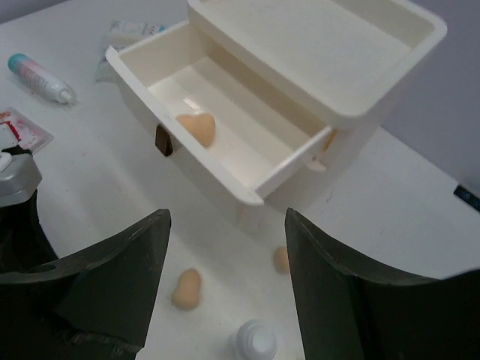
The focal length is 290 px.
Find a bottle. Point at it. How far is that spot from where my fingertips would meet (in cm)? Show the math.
Where the fingertips would meet: at (227, 217), depth ≈ 14.9 cm
Bottle: at (37, 78), depth ≈ 56.0 cm
Ahead = object depth - fingertip depth = 56.0 - 14.9 = 41.1 cm
Right of the fingertips ≈ -38.4 cm
Down from the fingertips ≈ -22.1 cm
Total distance = √(ahead² + right² + down²) = √(41.1² + (-38.4)² + (-22.1)²) = 60.4 cm
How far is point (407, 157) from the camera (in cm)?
59.3
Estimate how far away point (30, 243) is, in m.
0.294
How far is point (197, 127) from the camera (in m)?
0.341
